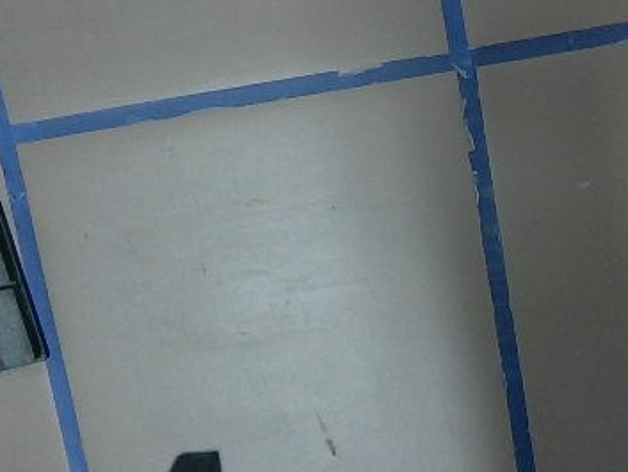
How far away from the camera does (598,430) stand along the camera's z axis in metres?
0.442

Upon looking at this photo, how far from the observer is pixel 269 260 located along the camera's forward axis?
44.2cm

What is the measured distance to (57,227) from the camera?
0.451 metres

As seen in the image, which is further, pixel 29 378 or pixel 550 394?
pixel 29 378

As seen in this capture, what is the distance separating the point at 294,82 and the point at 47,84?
0.127 m

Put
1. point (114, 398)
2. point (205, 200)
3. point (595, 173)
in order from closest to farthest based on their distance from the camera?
1. point (595, 173)
2. point (205, 200)
3. point (114, 398)

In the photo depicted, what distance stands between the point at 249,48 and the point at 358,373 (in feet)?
0.591

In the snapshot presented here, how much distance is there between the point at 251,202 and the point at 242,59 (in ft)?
0.242

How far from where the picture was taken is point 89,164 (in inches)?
17.38

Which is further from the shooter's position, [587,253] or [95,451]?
[95,451]

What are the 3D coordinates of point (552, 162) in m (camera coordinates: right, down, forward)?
(0.122, -0.037, 0.414)

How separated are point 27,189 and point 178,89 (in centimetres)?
9.6

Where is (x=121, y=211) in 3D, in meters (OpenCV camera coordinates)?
(-0.100, -0.014, 0.445)

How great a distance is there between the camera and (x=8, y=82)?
0.437m

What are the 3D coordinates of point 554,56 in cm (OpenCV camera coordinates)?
(12.1, -9.1, 40.2)

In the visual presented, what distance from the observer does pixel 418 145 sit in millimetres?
420

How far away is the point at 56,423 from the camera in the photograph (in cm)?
47.5

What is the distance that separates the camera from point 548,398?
44.1 centimetres

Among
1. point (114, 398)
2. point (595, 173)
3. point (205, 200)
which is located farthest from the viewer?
point (114, 398)

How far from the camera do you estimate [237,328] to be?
0.452m

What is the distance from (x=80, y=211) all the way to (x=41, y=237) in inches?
1.01

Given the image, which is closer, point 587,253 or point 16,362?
point 587,253

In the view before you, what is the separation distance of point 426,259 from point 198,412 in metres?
0.149
